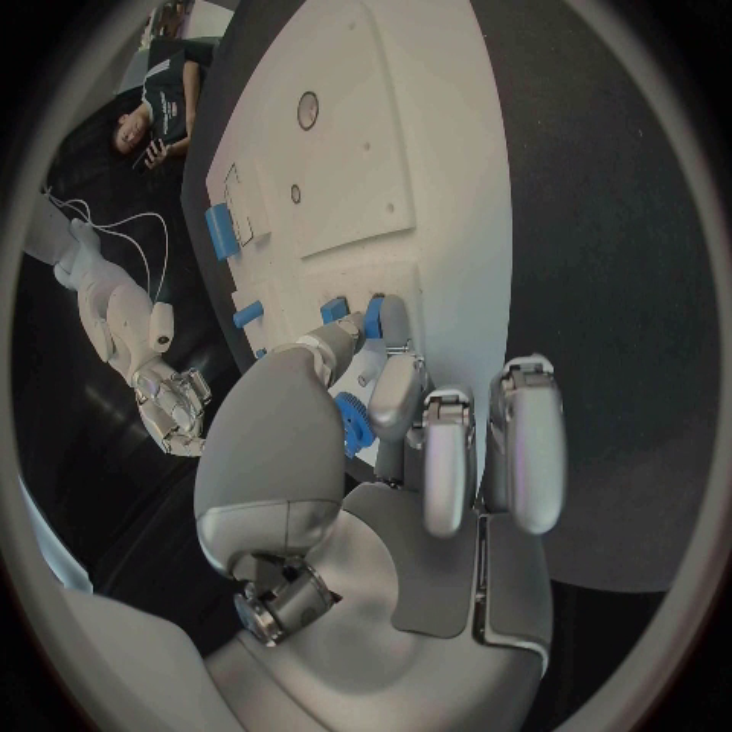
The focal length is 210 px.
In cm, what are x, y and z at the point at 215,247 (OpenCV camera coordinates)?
(-20.7, -12.8, 21.5)

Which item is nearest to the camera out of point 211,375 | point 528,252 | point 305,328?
point 528,252

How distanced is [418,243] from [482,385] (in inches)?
3.33

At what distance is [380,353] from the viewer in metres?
0.172

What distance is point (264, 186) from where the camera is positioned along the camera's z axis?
6.15 inches

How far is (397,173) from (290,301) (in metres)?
0.165

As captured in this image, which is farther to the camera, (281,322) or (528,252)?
(281,322)

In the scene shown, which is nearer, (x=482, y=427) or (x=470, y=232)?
(x=470, y=232)

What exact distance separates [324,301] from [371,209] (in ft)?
0.283

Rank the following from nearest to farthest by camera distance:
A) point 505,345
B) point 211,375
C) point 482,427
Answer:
point 505,345, point 482,427, point 211,375

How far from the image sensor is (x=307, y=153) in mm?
114

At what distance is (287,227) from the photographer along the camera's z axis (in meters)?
0.163

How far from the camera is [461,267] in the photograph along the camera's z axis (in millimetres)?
104

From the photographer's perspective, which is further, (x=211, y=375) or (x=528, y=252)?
(x=211, y=375)

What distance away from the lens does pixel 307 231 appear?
0.482ft

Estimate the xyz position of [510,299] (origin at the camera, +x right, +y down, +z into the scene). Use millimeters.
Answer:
(75, -29, 95)

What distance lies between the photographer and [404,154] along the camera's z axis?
89mm

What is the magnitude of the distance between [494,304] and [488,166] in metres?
0.058

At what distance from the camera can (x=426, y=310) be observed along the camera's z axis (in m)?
0.130

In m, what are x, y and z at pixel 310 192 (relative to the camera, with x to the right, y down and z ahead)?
(-0.044, -0.102, 0.128)

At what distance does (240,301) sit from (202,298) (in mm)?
901

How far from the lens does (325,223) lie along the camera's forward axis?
133 millimetres

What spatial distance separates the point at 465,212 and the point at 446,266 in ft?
0.089
